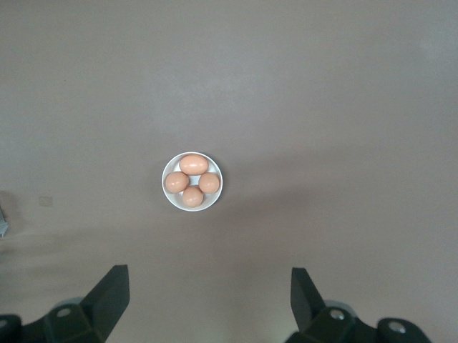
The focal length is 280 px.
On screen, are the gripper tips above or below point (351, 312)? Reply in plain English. The gripper tips appear above point (351, 312) in the picture.
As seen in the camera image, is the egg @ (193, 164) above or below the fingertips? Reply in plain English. In the camera image, the egg @ (193, 164) is above the fingertips.
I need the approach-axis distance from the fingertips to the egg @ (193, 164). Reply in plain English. In the gripper's forward direction, the gap from the tips to the egg @ (193, 164) measures 386 millimeters.
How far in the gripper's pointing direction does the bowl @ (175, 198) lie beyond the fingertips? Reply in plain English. The along-axis distance from the fingertips to the bowl @ (175, 198) works out to 394 millimeters.
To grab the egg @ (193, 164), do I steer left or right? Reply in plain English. With respect to the fingers, the egg @ (193, 164) is located on the left.
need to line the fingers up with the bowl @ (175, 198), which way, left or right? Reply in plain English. To grasp the bowl @ (175, 198), the jaws have to slide left.
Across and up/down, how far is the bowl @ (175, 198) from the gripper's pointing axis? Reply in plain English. The sideways and vertical offset from the gripper's axis to the bowl @ (175, 198) is 96 millimeters left and 38 millimeters down.
